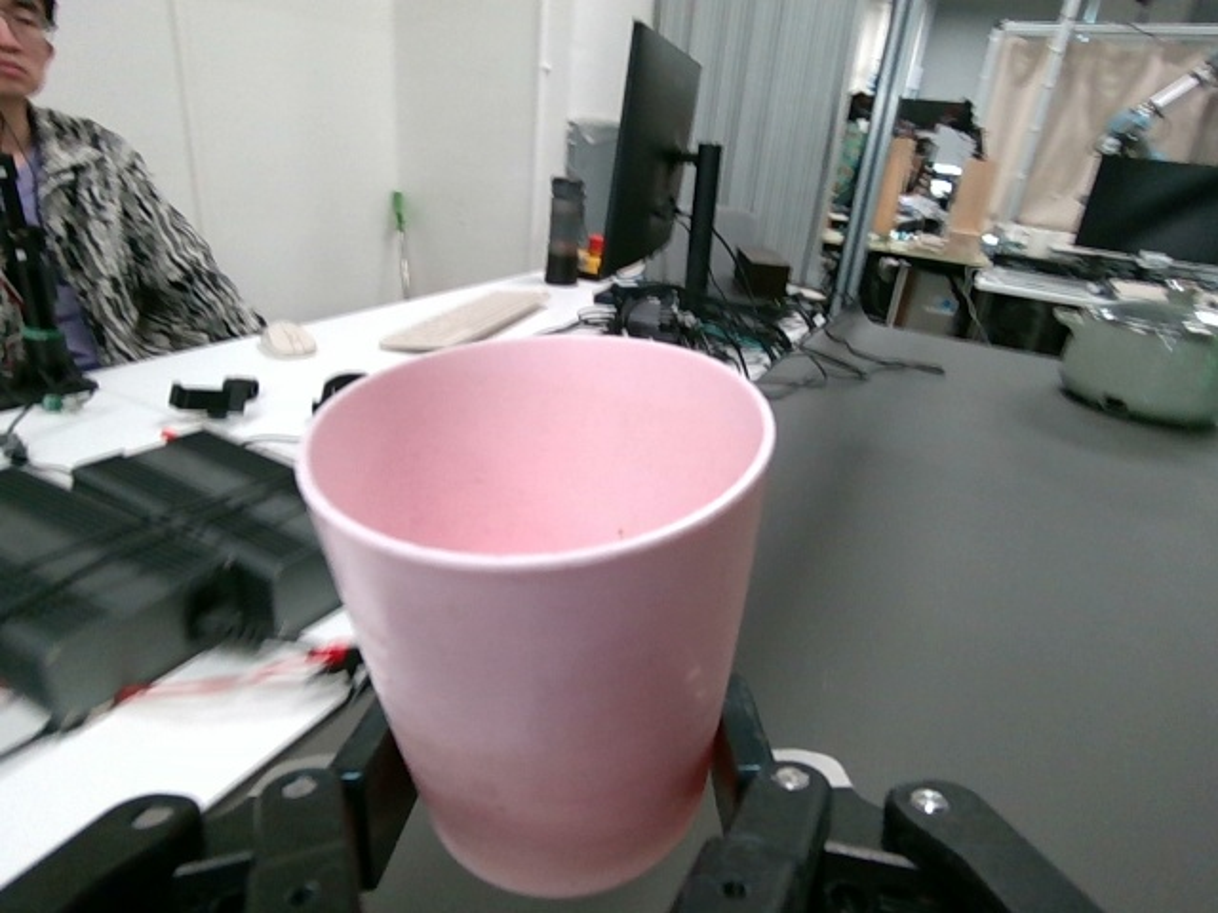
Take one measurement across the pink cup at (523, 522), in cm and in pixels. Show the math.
Real size: about 9.9 cm
Edge pixels: (461, 862), (557, 336)
Apparent size = sqrt((557 - 461)^2 + (862 - 336)^2) = 535 px
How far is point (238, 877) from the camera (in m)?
0.103
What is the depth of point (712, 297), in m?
1.243
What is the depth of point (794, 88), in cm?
245.4
